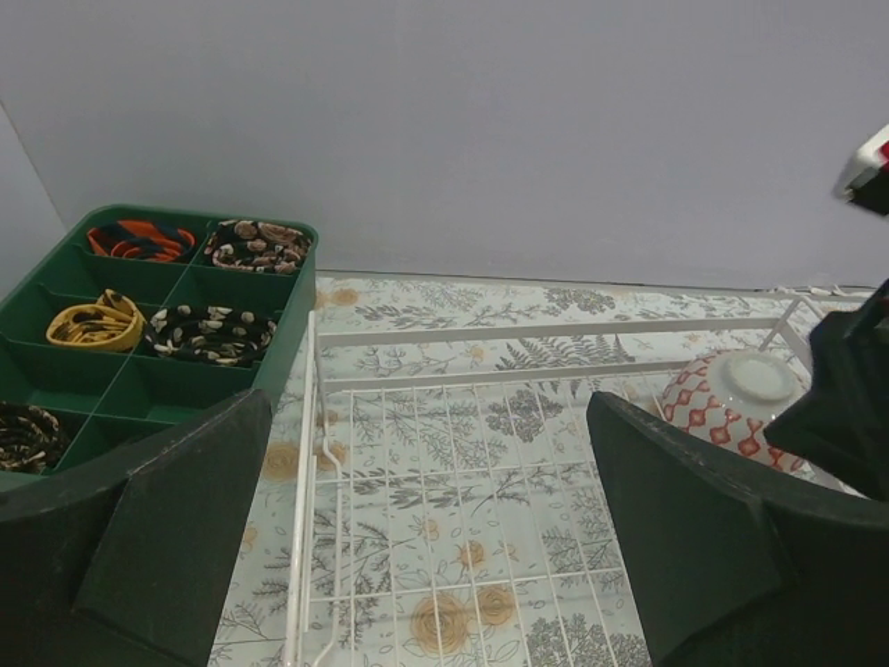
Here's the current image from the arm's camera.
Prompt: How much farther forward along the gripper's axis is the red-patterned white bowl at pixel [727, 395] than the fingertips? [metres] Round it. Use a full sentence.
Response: The approach depth from the fingertips to the red-patterned white bowl at pixel [727, 395] is about 0.15 m.

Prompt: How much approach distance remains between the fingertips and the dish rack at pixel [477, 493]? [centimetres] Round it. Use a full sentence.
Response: The approach-axis offset between the TCP and the dish rack at pixel [477, 493] is 11 cm.

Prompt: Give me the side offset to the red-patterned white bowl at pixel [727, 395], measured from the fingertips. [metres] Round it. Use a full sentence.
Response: Measured left/right from the fingertips, the red-patterned white bowl at pixel [727, 395] sits 0.22 m right.

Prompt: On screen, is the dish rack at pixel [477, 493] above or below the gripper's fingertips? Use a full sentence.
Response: The dish rack at pixel [477, 493] appears below the gripper's fingertips in the photo.

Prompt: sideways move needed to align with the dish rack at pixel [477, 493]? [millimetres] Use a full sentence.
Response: The TCP must translate sideways to align with the dish rack at pixel [477, 493], by 36 mm right.

